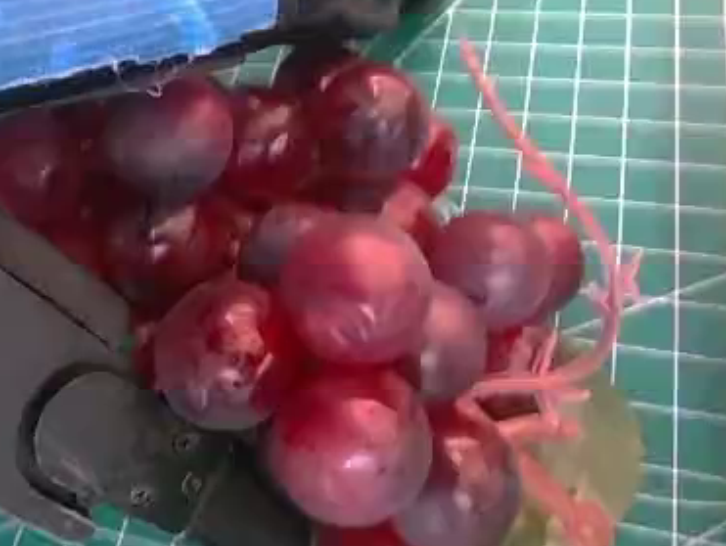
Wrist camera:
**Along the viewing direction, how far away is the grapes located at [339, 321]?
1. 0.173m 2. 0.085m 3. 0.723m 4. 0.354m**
2

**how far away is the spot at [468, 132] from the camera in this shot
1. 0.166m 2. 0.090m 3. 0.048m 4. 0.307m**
1

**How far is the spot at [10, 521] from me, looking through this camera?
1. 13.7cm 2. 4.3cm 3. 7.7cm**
1

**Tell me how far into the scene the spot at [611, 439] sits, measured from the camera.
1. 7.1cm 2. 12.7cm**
2

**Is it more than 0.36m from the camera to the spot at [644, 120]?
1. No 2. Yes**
1

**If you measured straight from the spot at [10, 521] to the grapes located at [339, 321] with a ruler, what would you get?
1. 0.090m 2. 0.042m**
1

